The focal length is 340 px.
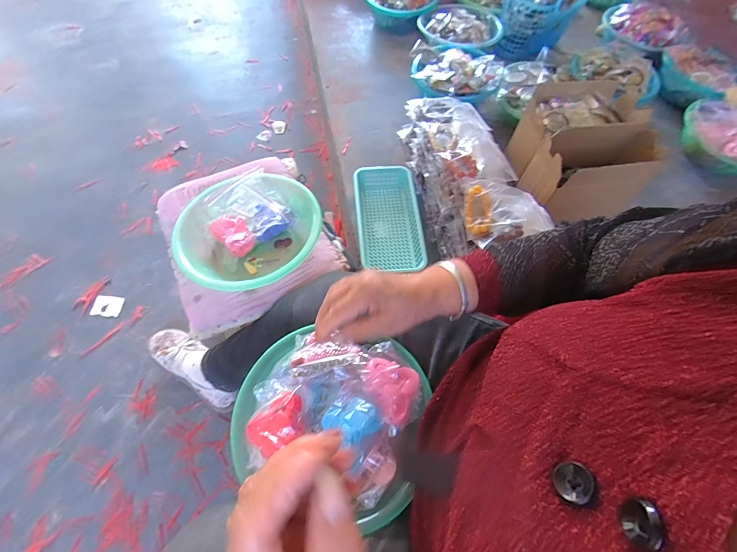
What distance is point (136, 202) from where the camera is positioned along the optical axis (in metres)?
0.99

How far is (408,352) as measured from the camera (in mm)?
452

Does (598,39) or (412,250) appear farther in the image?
(598,39)

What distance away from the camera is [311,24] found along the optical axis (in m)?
1.16

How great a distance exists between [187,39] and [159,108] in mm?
466

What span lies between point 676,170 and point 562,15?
1.759ft

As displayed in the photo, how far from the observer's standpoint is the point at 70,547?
0.64 metres

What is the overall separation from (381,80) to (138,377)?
3.286ft

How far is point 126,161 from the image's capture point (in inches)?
41.91

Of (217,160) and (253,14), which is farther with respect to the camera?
(253,14)

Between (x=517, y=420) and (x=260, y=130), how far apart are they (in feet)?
3.89

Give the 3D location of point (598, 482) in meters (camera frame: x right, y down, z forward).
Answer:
(0.131, 0.118, 0.194)

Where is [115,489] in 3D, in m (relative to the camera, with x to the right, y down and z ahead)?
(-0.500, 0.423, 0.676)

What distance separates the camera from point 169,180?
1044mm

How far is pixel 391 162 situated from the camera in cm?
84.6

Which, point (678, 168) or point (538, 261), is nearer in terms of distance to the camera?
point (538, 261)

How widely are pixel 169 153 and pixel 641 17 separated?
1.50 m

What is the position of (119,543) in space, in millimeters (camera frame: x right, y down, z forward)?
(-468, 504, 642)

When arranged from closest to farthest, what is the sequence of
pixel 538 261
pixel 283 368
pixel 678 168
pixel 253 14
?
pixel 538 261 < pixel 283 368 < pixel 678 168 < pixel 253 14

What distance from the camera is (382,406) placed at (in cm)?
41.3

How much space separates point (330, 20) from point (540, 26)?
2.200 feet

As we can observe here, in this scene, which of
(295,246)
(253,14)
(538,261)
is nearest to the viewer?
(538,261)

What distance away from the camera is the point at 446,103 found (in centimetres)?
79.2
